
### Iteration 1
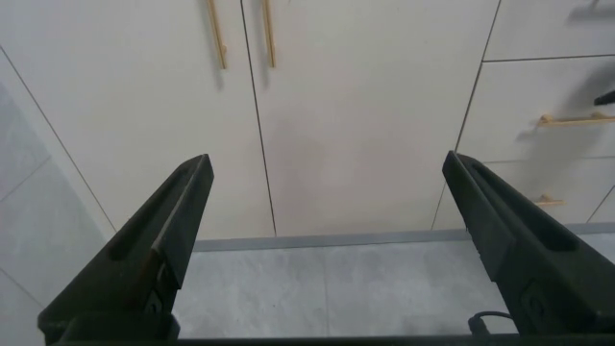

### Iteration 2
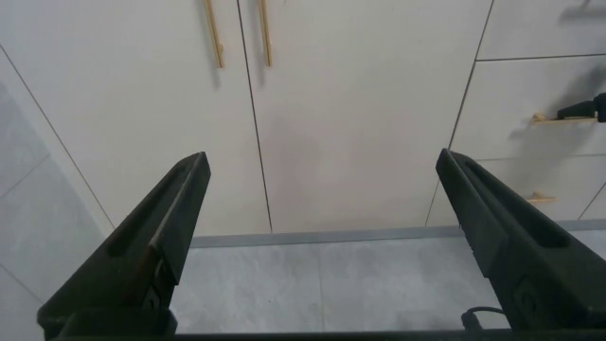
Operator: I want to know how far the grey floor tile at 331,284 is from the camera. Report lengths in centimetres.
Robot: 83.1 centimetres
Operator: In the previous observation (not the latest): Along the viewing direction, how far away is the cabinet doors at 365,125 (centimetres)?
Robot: 63.2 centimetres
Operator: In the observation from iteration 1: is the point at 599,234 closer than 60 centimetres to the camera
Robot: no
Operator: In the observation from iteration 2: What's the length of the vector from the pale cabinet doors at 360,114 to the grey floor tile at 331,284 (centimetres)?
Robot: 46.9 centimetres
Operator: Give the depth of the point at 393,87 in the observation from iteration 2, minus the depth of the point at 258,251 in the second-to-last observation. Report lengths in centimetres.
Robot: -34.5 centimetres
